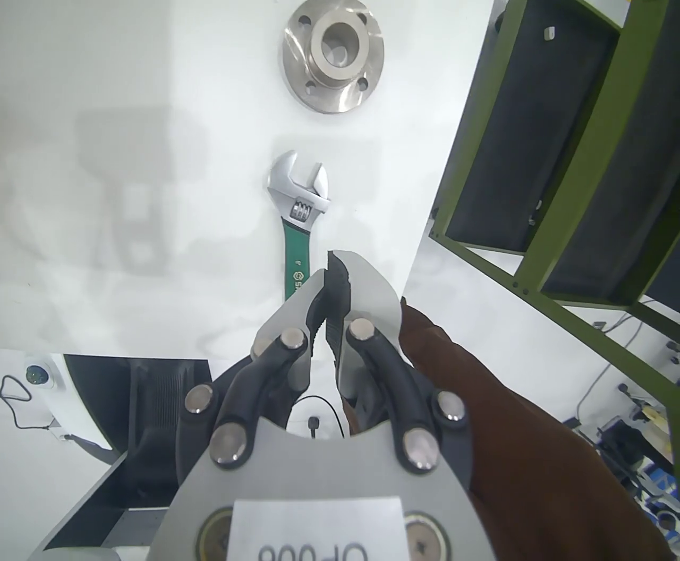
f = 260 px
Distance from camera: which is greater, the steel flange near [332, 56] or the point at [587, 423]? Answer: The point at [587, 423]
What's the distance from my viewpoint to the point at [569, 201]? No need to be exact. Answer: 40 centimeters
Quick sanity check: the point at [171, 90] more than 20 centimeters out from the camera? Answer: No
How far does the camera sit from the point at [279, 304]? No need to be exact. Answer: 21 centimeters
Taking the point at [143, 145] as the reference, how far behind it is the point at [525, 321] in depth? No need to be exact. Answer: 105 centimeters
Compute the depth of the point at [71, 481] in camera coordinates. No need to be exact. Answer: 111 centimeters
